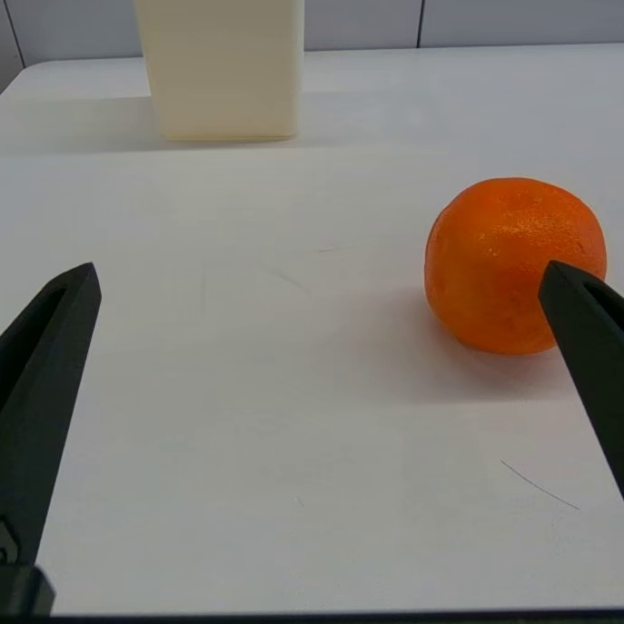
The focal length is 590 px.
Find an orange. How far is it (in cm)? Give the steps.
Pixel: (513, 263)
Edges: (453, 337), (564, 190)
Size in the image = sqrt((564 - 453)**2 + (337 - 190)**2) = 184 px
Real size ~ 7.6 cm
Depth = focal length * real size / size in the image = 590 * 7.6 / 184 = 24.4 cm
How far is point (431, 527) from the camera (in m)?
0.210
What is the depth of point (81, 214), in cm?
37.0
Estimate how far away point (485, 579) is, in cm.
19.6
